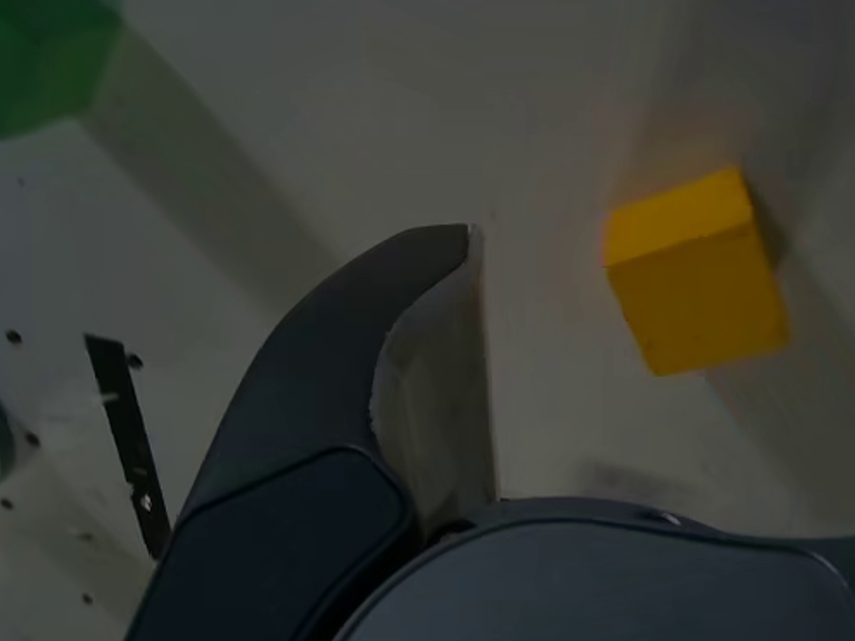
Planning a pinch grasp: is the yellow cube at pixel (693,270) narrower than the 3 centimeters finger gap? No
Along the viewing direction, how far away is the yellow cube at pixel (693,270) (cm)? Somewhere near 17.7 centimeters.
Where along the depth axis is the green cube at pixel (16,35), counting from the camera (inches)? 7.6 inches from the camera.
